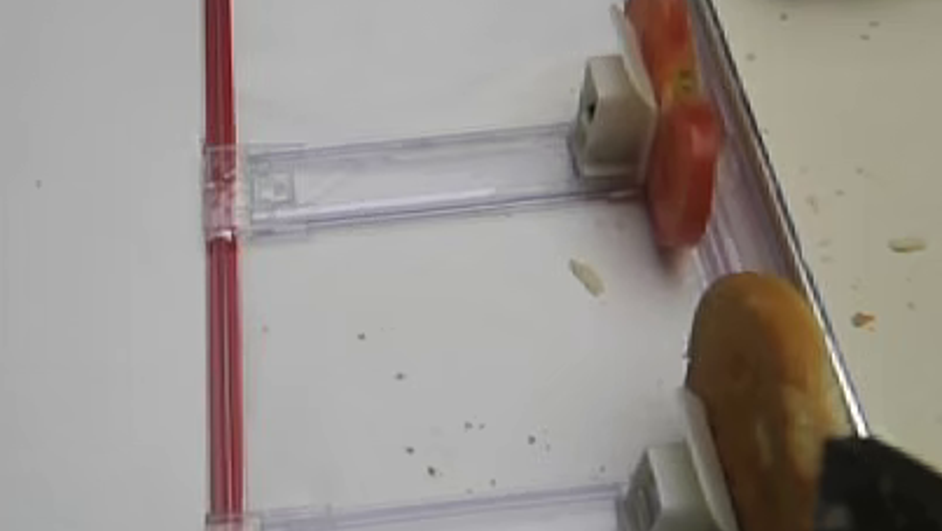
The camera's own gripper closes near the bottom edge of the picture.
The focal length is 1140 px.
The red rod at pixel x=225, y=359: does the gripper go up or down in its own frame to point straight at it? down
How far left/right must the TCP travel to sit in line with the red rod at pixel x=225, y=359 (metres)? left: 0.051
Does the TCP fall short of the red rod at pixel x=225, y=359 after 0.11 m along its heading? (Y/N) Y
